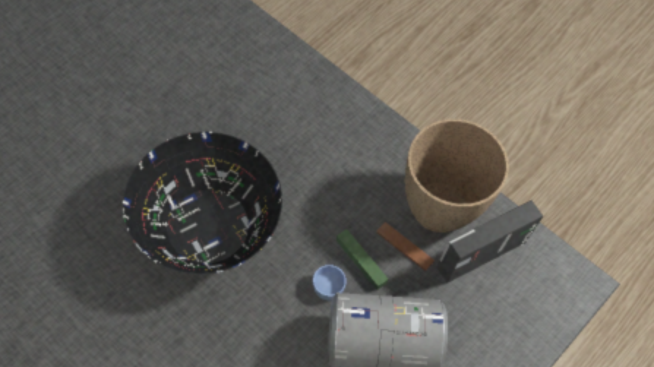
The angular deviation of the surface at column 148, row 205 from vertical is 32°.
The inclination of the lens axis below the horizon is 62°.
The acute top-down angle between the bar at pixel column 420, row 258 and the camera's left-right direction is 40°.
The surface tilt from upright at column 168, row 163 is 29°.
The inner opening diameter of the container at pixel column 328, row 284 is 0.03 meters.
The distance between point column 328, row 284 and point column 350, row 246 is 0.05 meters.
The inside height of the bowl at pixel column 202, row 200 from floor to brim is 0.06 meters.
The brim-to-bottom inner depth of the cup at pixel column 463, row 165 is 0.10 meters.
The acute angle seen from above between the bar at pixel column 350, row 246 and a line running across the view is 53°.
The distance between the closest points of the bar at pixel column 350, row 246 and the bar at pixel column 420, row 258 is 0.03 meters.
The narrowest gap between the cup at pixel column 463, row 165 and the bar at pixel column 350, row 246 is 0.07 meters.
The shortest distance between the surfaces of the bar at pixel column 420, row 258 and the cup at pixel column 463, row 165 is 0.02 meters.
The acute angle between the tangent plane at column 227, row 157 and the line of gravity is 30°.
